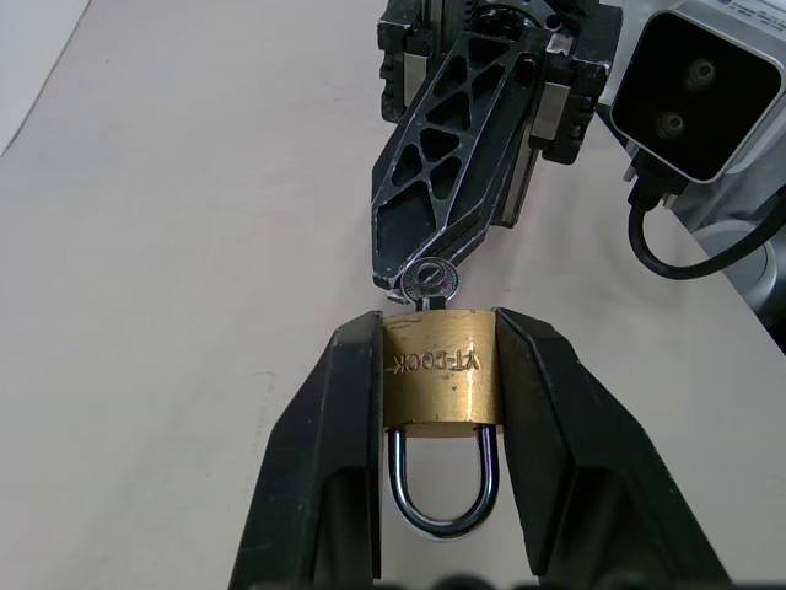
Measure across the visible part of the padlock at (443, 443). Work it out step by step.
True span ≈ 4.3 cm
Endpoints: (443, 310), (443, 537)
Apparent span = 537 - 310 = 227 px
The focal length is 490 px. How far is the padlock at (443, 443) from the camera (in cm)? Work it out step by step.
Distance = focal length × true span / apparent span = 490 × 4.3 / 227 = 9.3 cm
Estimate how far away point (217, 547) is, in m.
0.16
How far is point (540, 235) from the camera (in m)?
0.25
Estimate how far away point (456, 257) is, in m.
0.11
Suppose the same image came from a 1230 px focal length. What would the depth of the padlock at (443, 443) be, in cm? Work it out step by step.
Distance = focal length × true span / apparent span = 1230 × 4.3 / 227 = 23.3 cm
